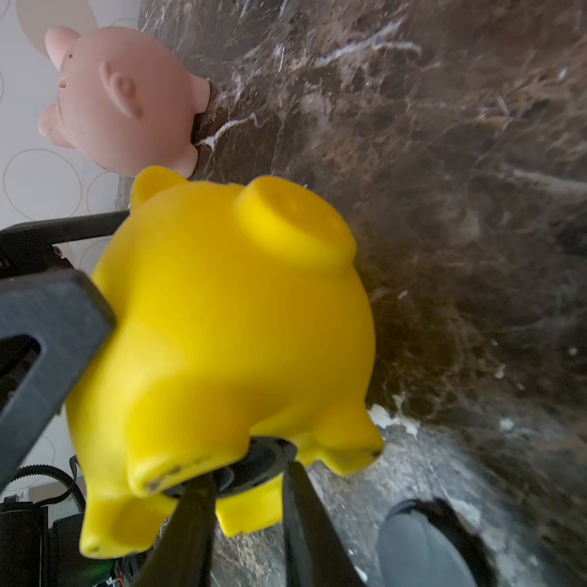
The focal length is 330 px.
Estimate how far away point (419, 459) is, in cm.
11.2
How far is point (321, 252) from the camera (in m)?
0.08
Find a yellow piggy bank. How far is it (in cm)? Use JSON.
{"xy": [222, 384], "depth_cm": 7.3}
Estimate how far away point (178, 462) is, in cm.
6.7
